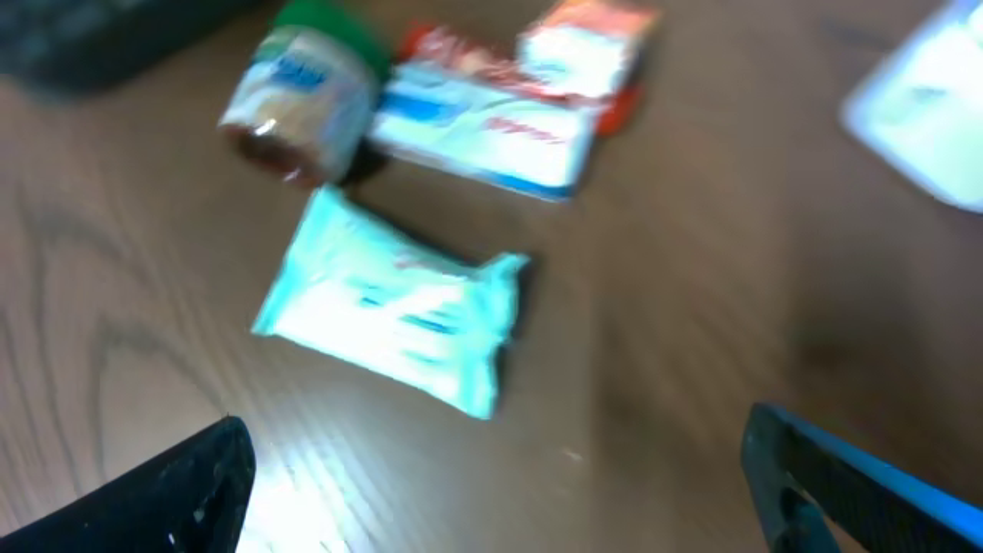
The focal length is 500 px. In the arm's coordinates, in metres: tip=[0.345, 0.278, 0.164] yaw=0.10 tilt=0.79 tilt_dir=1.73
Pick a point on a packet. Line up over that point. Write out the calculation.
Packet: pixel (377, 301)
Spot straight below the gripper: (505, 460)
Offset right in the image ~ -0.065 m
Offset up in the image ~ 0.075 m
Image right, in the arm's axes = (cos(yaw), sin(yaw)) = (cos(0.10), sin(0.10)) = (0.995, 0.100)
Image up, in the arm's axes = (-sin(yaw), cos(yaw)) = (-0.100, 0.995)
Move = offset right * image right + offset up * image up = -0.065 * (0.995, 0.100) + 0.075 * (-0.100, 0.995) = (-0.072, 0.068) m
Goal = tip + move = (0.345, 0.278) + (-0.072, 0.068) = (0.273, 0.346) m
Distance to move = sqrt((-0.072)**2 + 0.068**2) = 0.099 m
Lined up to begin with (within 0.02 m)? 0.099 >= 0.02, so no
